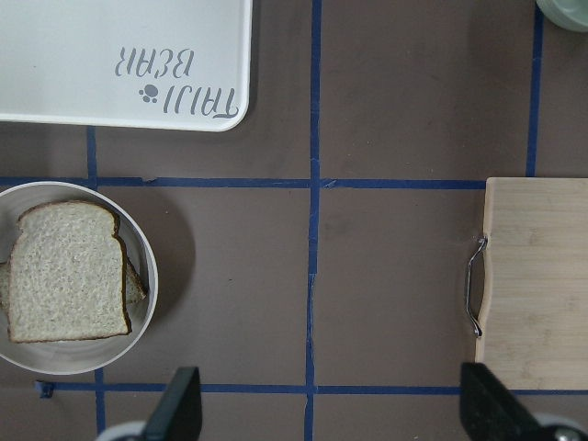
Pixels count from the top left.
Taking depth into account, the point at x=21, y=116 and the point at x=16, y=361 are 26cm apart.
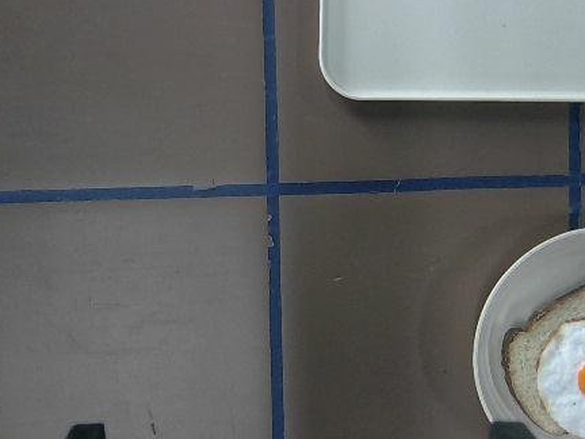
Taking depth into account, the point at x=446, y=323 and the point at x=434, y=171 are 12cm apart.
